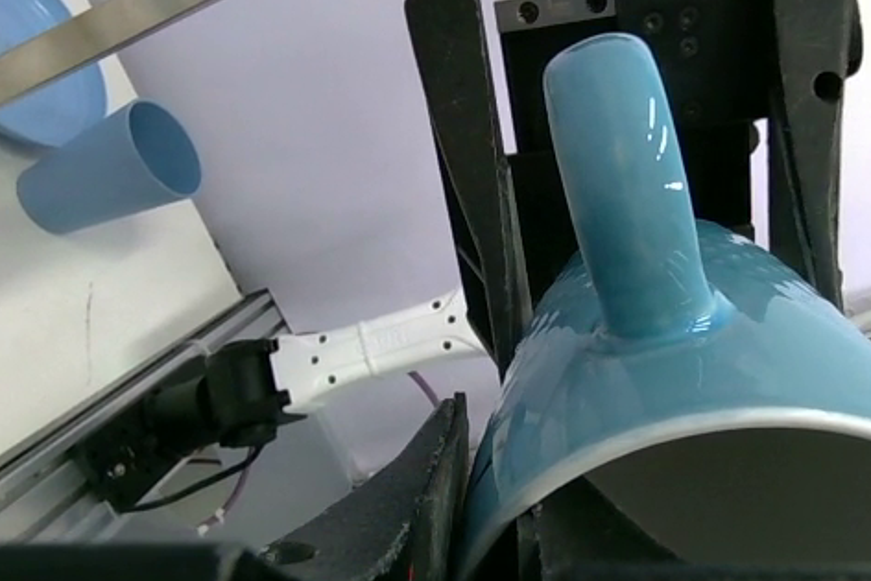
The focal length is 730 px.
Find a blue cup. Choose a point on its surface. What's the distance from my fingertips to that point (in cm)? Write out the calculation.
Where the fingertips would meet: at (494, 415), depth ≈ 14.9 cm
Blue cup: at (133, 163), depth ≈ 56.8 cm
Ahead = object depth - fingertip depth = 56.8 - 14.9 = 41.9 cm
Right of the fingertips ≈ -30.3 cm
Down from the fingertips ≈ -14.9 cm
Distance = √(ahead² + right² + down²) = √(41.9² + (-30.3)² + (-14.9)²) = 53.8 cm
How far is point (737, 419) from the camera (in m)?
0.085
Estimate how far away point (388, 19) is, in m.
0.799
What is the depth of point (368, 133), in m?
0.846
